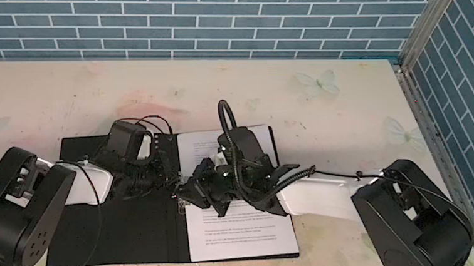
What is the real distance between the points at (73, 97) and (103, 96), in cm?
7.4
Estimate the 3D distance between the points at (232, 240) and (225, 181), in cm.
15.5
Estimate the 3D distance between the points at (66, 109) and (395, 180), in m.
0.79
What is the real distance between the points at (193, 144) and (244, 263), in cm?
28.8
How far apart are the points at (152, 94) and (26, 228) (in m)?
0.68
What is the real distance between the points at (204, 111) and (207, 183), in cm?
30.4
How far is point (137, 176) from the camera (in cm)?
87.3
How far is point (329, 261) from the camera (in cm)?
89.3
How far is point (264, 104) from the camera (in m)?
1.16
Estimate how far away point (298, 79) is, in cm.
121.0
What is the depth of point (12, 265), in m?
0.53
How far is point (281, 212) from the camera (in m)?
0.72
